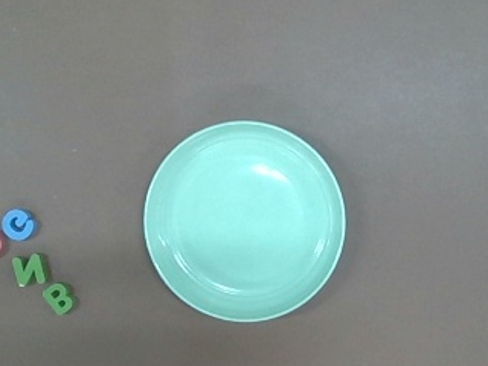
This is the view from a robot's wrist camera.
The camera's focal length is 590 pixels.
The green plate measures 19.7 cm across.
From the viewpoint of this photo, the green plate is 59.8 cm away.
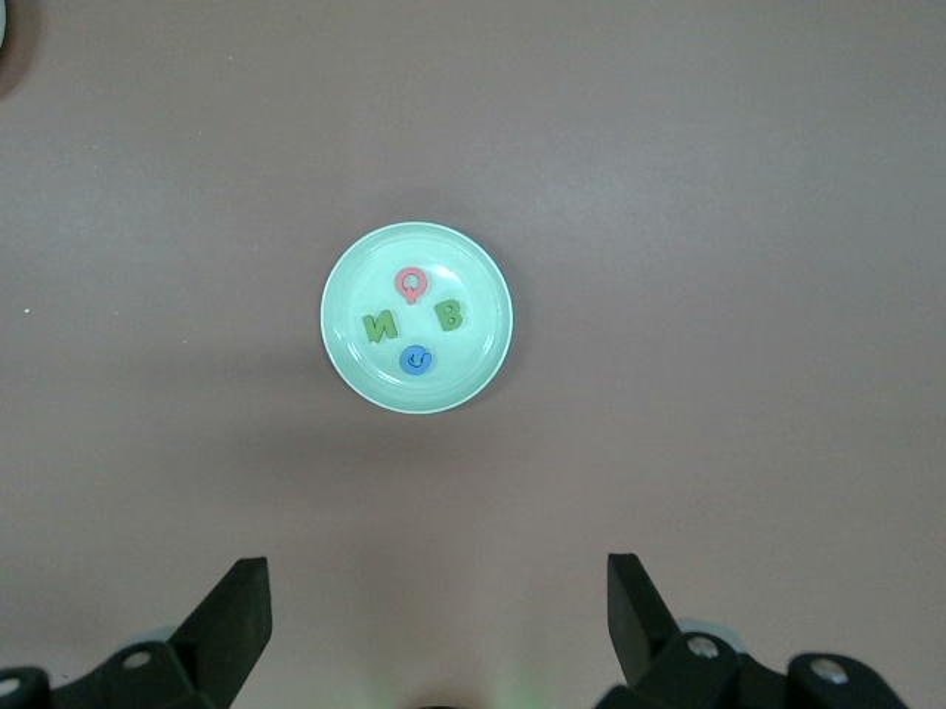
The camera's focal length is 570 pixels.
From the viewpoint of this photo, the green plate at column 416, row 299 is 60.6 cm away.
